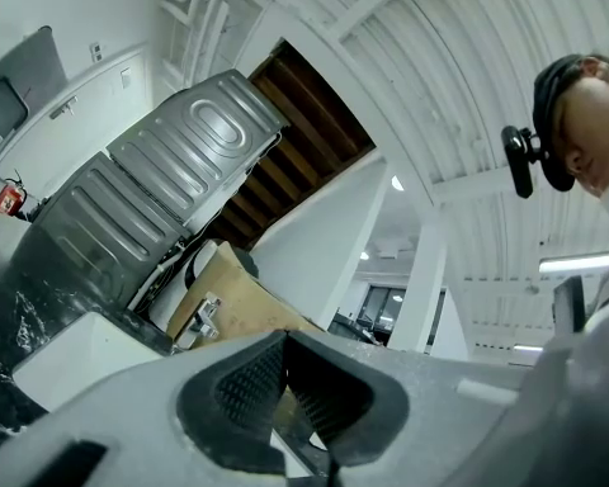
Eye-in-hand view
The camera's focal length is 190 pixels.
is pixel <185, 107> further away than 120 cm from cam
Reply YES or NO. NO
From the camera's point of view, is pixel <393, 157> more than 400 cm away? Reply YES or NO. NO
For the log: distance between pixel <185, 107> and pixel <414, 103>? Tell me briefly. approx 174 cm
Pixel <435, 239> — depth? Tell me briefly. Looks like 184 cm.
